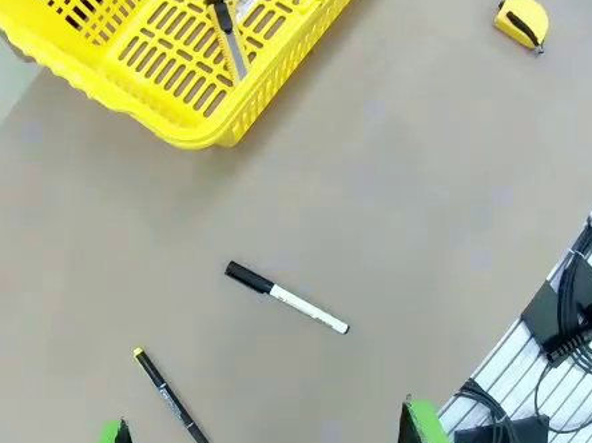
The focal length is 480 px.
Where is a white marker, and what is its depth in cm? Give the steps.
Position in the image: (237, 271)
Edges: (227, 266), (346, 330)
Size in the image = √((346 - 227)² + (330 - 266)²) = 135 px
Actual size ≈ 13.4 cm
Depth = focal length · actual size / size in the image = 480 · 13.4 / 135 = 47.6 cm
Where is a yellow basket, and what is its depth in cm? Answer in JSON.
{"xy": [118, 20], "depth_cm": 47.0}
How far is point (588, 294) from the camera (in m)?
0.559
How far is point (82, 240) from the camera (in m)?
0.503
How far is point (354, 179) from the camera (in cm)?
46.6
